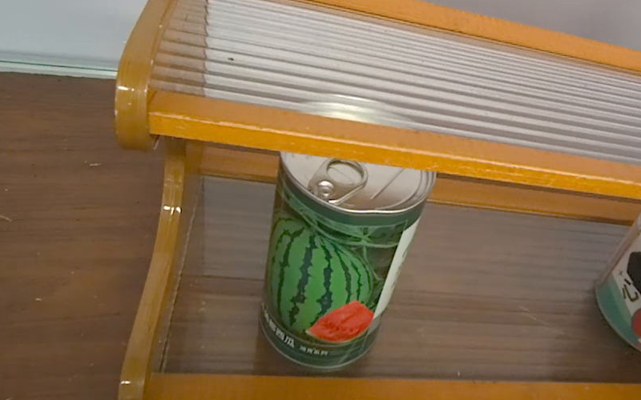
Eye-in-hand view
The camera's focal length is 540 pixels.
Question: From where this photo was taken, how far away is point (416, 89) (cm)?
Answer: roughly 26.3 centimetres

Question: Estimate, in the real 3D scene, the distance from point (6, 170) to point (416, 89). Measure in cm.
Answer: roughly 30.1 centimetres

Question: Can you tell me which is farther away, point (553, 342) or point (342, 112)?
Answer: point (553, 342)

Question: closest to cam between point (305, 311) and point (6, 170)?
Answer: point (305, 311)

Question: Which would the camera see as farther away: point (312, 114) or point (104, 329)?
Answer: point (104, 329)

